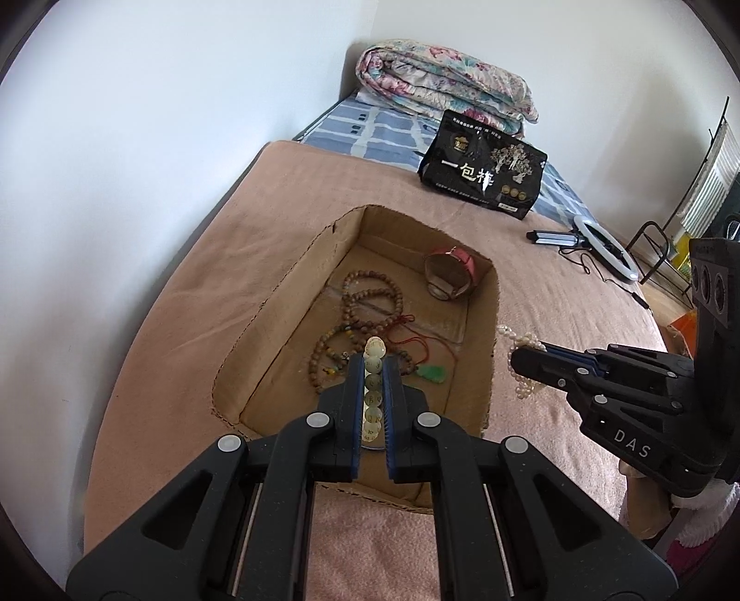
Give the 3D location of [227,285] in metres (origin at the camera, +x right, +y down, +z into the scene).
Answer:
(-0.148, -0.007, 0.270)

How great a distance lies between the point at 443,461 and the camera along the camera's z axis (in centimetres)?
6.0

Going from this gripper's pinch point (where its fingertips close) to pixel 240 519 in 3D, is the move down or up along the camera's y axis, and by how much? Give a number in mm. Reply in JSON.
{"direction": "down", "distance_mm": 21}

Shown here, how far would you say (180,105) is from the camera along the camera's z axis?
0.200m

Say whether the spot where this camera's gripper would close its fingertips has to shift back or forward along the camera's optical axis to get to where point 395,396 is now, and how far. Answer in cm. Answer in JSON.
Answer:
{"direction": "back", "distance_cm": 3.9}

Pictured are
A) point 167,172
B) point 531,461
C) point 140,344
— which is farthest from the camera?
point 167,172

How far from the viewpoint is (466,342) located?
0.274 m

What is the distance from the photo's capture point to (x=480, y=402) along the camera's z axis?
192 millimetres

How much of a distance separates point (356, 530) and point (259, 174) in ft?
1.542

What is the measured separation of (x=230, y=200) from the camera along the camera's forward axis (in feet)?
1.169

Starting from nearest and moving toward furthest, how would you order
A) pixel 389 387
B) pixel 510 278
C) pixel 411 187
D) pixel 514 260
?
1. pixel 389 387
2. pixel 510 278
3. pixel 514 260
4. pixel 411 187

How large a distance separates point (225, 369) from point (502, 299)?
33.0 cm

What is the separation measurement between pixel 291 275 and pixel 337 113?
2.596ft

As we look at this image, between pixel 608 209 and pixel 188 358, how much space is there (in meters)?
2.417

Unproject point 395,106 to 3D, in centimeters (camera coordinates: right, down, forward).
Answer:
(9.5, -69.7, 91.2)

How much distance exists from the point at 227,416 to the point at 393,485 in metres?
0.133

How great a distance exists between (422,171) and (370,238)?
24.0cm

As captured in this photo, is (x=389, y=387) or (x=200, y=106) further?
(x=200, y=106)

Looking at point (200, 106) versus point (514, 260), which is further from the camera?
point (514, 260)

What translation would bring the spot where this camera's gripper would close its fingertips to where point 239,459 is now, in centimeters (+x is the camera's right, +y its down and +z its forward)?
(-3.4, 0.9, -7.1)

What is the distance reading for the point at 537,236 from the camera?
0.458 m

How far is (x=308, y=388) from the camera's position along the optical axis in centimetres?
22.0

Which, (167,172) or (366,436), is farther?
(167,172)

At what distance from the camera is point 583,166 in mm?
1343

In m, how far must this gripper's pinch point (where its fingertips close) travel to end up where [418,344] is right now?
0.152

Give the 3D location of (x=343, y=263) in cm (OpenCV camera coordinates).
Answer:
(-3.0, -3.1, 31.6)

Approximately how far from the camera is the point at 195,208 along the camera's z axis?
1.004 ft
